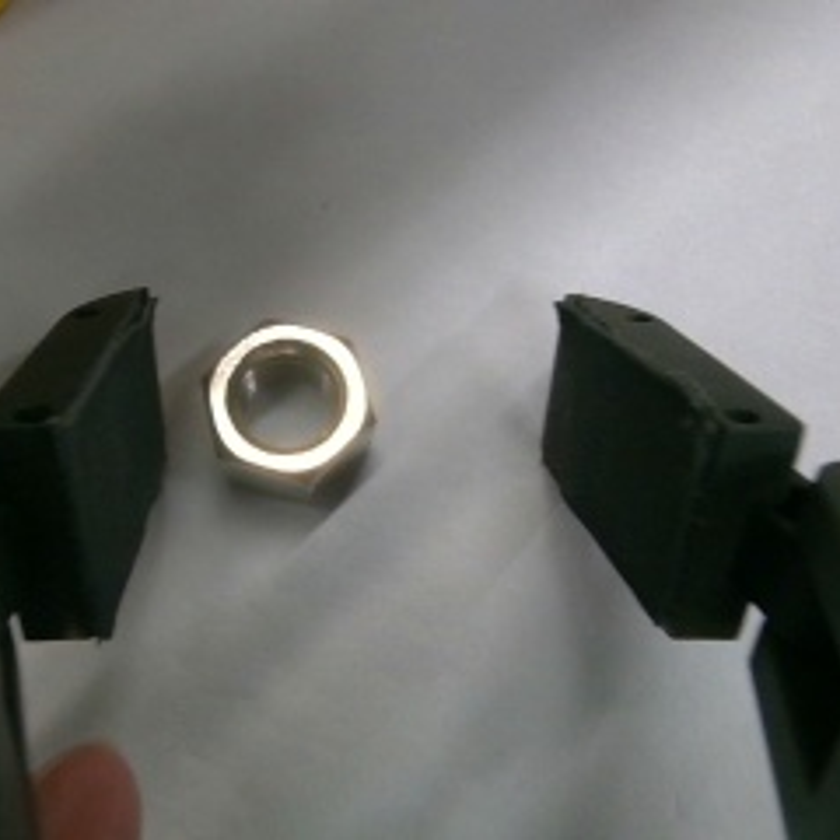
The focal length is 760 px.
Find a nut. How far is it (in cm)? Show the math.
Pixel: (288, 348)
Endpoints: (290, 327), (290, 491)
Span in the image = 491 - 327 = 164 px
Physical span ~ 2.1 cm
Distance from the camera = focal length * physical span / span in the image = 760 * 2.1 / 164 = 9.7 cm
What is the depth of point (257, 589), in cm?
10.0
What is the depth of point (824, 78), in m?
0.13
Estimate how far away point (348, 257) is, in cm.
11.6
